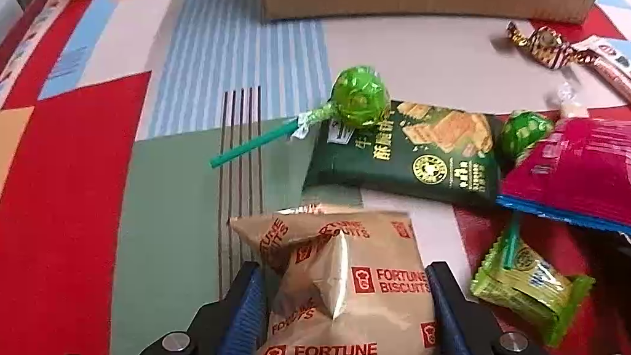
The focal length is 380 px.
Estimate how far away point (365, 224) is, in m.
0.104
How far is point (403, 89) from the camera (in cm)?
19.0
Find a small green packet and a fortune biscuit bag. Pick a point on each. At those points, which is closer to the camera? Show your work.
Small green packet: pixel (425, 151), depth ~ 15.7 cm
Fortune biscuit bag: pixel (349, 348), depth ~ 8.2 cm
Comparison: 8.2 < 15.7
Answer: fortune biscuit bag
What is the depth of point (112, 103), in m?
0.192
